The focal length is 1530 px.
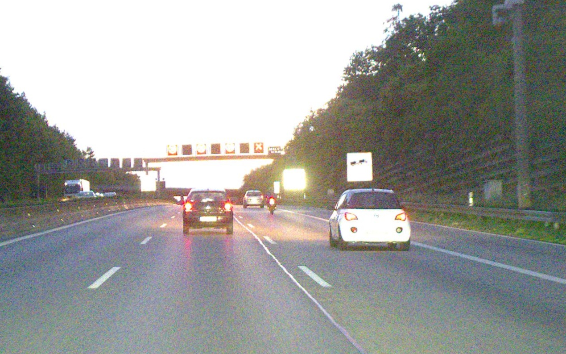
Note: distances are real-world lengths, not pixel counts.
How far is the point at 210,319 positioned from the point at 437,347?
3.65 m

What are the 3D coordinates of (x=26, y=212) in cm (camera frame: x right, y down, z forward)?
(-820, 113, 4864)

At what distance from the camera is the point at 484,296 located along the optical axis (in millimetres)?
20576

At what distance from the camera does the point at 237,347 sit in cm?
1410

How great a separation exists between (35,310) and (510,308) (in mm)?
5804

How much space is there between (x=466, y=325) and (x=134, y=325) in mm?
3593

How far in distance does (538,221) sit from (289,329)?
34.8m

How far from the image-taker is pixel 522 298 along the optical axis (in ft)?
67.4

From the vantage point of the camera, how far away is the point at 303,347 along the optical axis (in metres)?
14.2

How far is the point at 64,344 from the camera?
1441 cm

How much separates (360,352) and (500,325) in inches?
126

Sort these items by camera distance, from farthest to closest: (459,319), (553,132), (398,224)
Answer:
(553,132) → (398,224) → (459,319)

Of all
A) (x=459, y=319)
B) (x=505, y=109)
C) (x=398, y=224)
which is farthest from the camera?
(x=505, y=109)

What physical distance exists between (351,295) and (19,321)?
5.68 metres

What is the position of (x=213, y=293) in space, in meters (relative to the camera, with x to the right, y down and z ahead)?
(-0.96, 1.60, 21.02)

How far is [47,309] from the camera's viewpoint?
18.4 metres

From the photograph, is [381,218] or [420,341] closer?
[420,341]

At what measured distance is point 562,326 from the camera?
1651 centimetres

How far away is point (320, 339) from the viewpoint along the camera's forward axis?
15.0m

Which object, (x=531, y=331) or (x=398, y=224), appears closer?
(x=531, y=331)

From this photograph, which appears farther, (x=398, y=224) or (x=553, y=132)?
(x=553, y=132)

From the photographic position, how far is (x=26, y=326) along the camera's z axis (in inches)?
641

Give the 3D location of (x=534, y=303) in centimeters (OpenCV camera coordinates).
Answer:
(319, 160, 1949)
